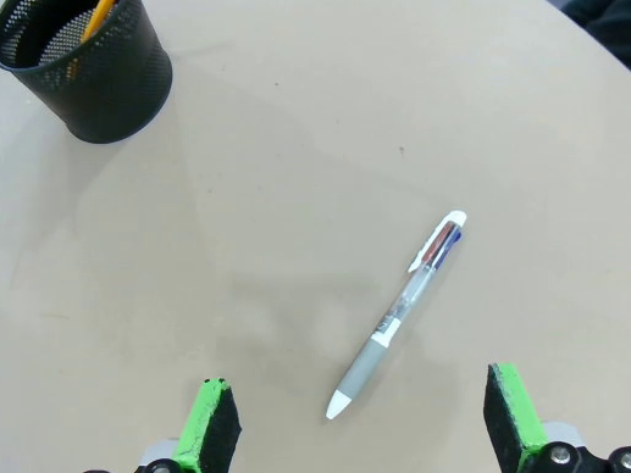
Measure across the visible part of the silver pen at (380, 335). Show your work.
True size: about 14.2 cm
Edge pixels: (327, 418), (461, 211)
Apparent size = sqrt((461 - 327)^2 + (418 - 211)^2) = 247 px
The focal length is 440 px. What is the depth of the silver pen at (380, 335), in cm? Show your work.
Distance = focal length * true size / apparent size = 440 * 14.2 / 247 = 25.3 cm
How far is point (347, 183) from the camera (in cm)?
25.5
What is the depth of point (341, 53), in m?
0.262
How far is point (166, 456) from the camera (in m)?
0.099
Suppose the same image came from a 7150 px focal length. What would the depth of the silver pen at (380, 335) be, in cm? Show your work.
Distance = focal length * true size / apparent size = 7150 * 14.2 / 247 = 411.1 cm
